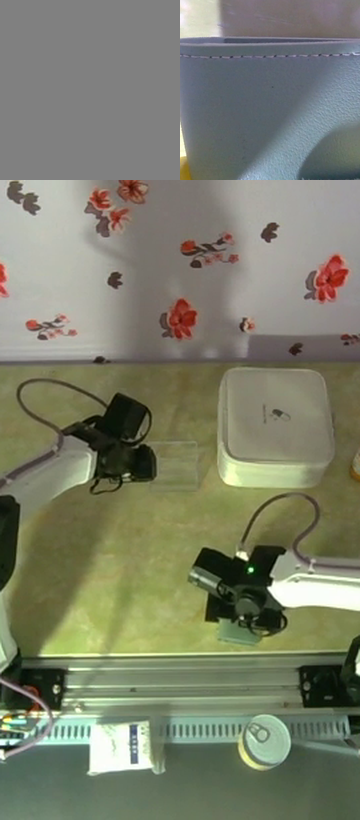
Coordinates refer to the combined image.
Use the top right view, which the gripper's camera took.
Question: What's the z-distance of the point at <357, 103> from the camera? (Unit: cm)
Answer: roughly 6.1 cm

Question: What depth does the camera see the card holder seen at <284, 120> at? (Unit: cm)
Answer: roughly 6.3 cm

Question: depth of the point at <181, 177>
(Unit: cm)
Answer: roughly 8.3 cm

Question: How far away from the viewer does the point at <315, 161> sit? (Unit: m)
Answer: roughly 0.066 m

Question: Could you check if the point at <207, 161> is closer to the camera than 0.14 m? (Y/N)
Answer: Y

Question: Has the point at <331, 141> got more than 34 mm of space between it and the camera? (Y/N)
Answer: Y

